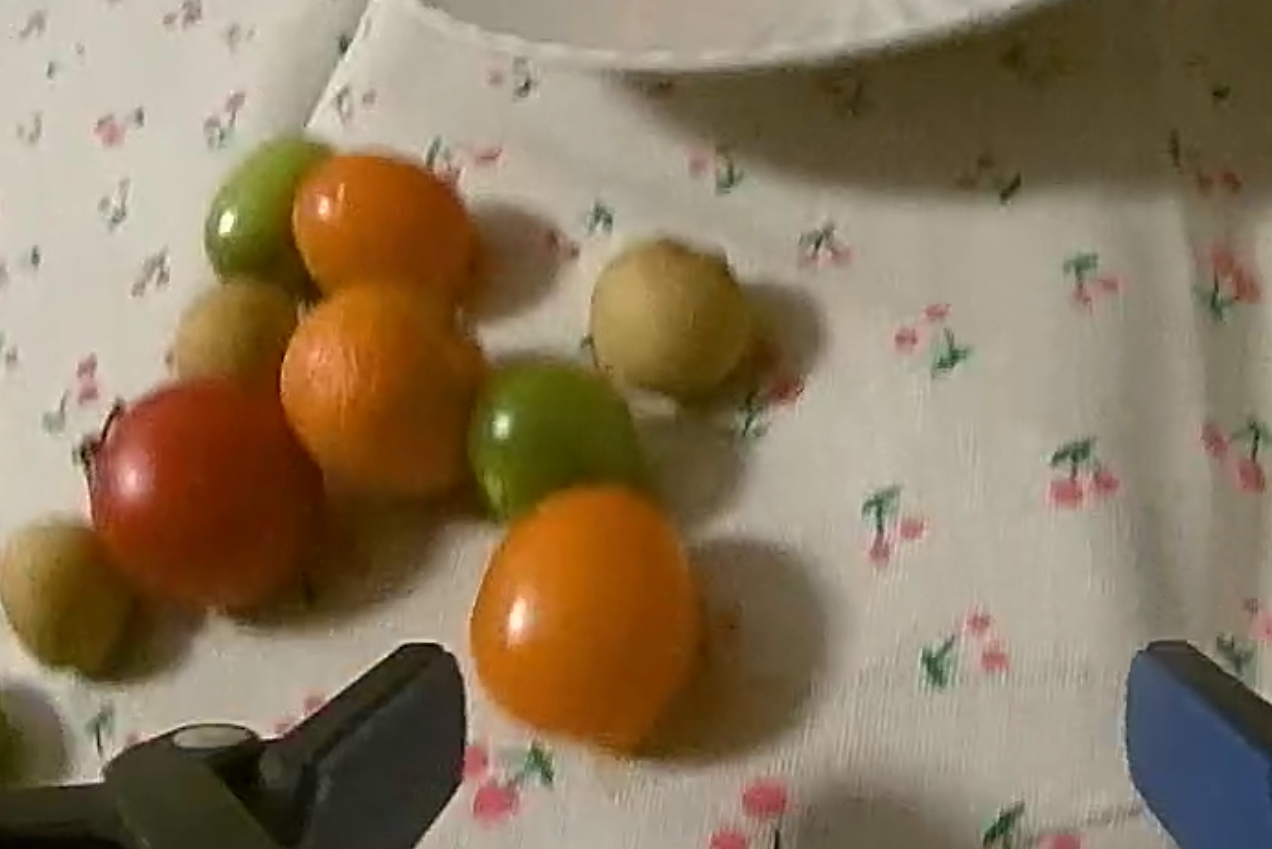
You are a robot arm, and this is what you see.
If the robot collected items in top-down order as shown in the photo, which of the orange tomato located at (584, 628) or the red tomato located at (207, 496) would be collected later? Format: JSON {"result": "the orange tomato"}
Measuring horizontal pixel position from the image's left edge, is the orange tomato located at (584, 628) farther from that edge than the red tomato located at (207, 496)? Format: JSON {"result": "yes"}
Suppose a robot labels objects in order along a horizontal pass, and the orange tomato located at (584, 628) gets a later label than the red tomato located at (207, 496). Did it start at the left or right? Format: JSON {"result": "left"}
